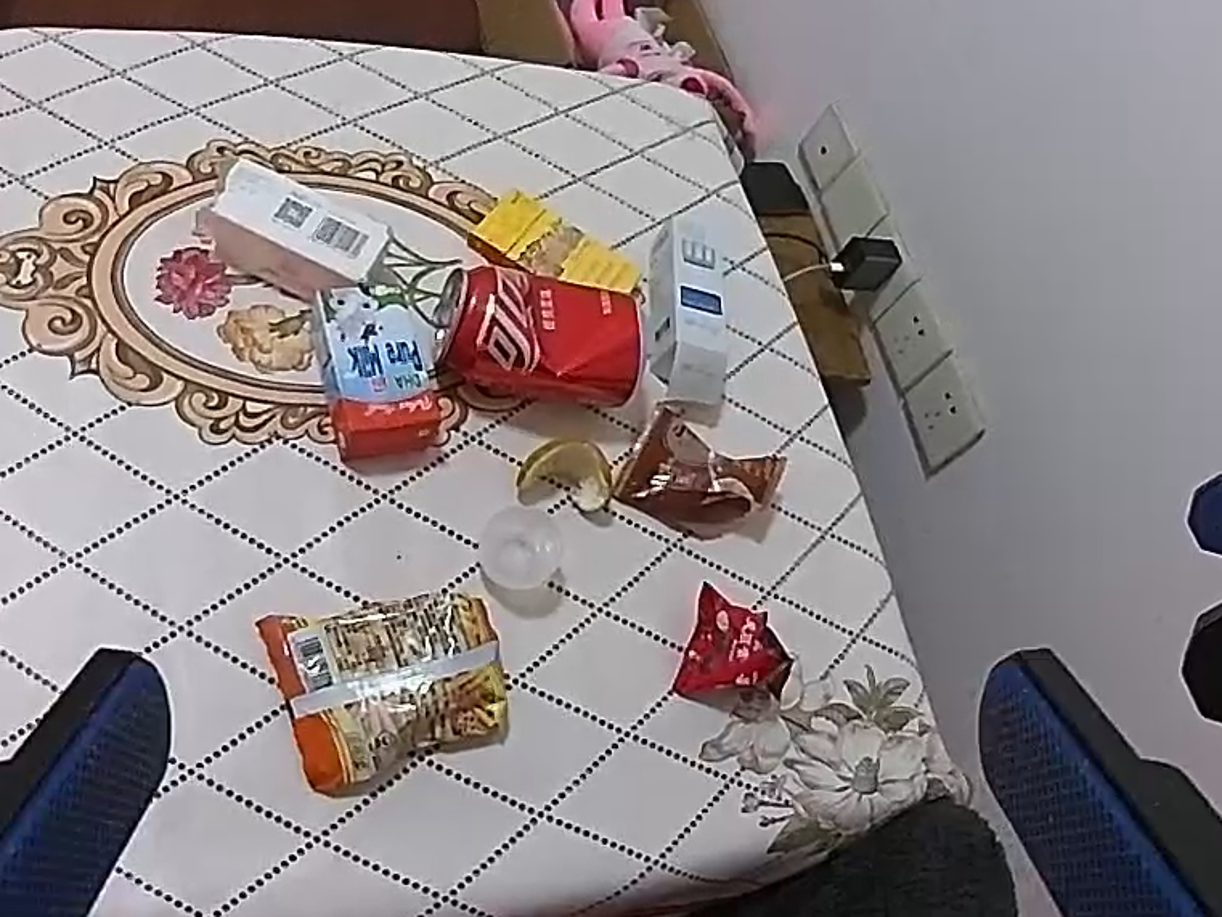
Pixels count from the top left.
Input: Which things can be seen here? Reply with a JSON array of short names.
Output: ["dented red can", "blue and red milk carton", "white and pinkish carton", "yellow box", "white and blue carton", "brown wrapper", "yellow-green peel", "translucent round cup-like item", "orange and yellow snack packet", "red pyramid-shaped packet", "patterned tablecloth", "wall sockets", "black plug", "pink item behind the table", "blue and black gripper fingers"]
Input: Before I pick it up, is the white box at pixel (299, 232) wider than 1 inch? Write 1 for yes and 0 for no.
Output: 1
Input: How far away does the blue-white carton at pixel (692, 309) sit from the point where this was shot? Use a full sentence.
Output: Along the camera's viewing axis, the blue-white carton at pixel (692, 309) is 23 inches out.
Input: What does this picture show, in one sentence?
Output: A gripper's blue and black fingers reach over a table with a diamond-patterned cloth, on which lie a dented red can, several cartons, snack packets, a piece of peel and a small translucent cup-like item.
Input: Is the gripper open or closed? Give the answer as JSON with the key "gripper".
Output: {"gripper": "open"}
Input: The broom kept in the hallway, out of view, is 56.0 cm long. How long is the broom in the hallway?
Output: 56.0 cm
